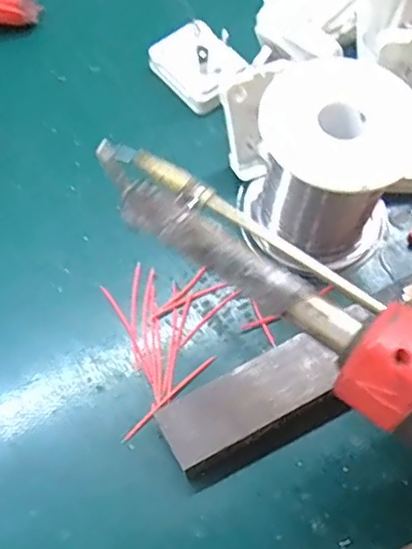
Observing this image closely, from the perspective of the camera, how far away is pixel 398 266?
0.999 ft

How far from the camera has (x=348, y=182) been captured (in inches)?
9.69

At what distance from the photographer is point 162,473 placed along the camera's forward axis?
0.831ft

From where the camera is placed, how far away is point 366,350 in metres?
0.174

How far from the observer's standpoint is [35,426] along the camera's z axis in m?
0.263

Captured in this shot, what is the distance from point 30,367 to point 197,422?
0.275 feet

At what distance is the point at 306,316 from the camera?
18.8cm

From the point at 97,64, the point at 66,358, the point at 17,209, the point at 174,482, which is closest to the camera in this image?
the point at 174,482

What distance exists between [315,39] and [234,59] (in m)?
0.045

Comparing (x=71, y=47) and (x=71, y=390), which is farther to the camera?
(x=71, y=47)

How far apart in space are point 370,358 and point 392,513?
0.106 m

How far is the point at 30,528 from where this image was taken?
0.241 metres

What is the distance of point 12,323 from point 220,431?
0.112 meters

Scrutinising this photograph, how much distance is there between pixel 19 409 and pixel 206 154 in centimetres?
16.2

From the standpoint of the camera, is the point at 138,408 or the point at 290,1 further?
the point at 290,1

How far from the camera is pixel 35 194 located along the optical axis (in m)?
0.321

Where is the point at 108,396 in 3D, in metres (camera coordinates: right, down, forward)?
(-0.043, 0.054, 0.269)

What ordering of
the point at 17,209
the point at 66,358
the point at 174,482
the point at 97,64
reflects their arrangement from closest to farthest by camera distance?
the point at 174,482 < the point at 66,358 < the point at 17,209 < the point at 97,64

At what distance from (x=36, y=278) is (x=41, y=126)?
9.2 centimetres

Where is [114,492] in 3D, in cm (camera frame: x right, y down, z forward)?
(-3.8, 9.0, 24.9)

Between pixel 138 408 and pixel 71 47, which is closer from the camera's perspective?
pixel 138 408

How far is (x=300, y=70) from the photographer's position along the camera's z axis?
0.272 metres

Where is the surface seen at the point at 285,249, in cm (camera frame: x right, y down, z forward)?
(2.6, -0.8, 20.8)
